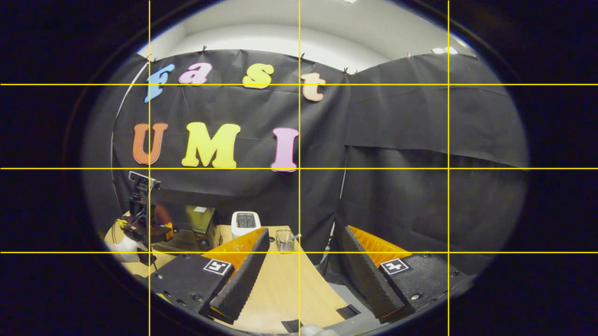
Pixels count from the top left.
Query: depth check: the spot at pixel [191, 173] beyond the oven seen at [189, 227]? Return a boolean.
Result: true
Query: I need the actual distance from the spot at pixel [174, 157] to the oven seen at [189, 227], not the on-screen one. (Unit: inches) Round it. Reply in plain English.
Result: 22 inches or so.
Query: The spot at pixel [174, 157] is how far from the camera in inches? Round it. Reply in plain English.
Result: It's about 26 inches away.
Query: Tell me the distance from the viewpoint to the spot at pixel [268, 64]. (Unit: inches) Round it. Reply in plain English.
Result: I'd say 31 inches.
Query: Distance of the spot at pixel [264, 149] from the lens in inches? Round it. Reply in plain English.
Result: It's roughly 35 inches from the lens.
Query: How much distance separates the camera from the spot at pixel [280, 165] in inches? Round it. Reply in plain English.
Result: 36 inches or so.
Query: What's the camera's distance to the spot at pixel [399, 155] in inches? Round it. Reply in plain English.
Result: Its depth is about 24 inches.
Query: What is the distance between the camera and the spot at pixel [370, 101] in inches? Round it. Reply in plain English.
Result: The spot at pixel [370, 101] sits about 30 inches away.
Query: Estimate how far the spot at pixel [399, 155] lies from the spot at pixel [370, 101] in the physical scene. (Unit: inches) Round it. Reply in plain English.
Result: It's about 17 inches.
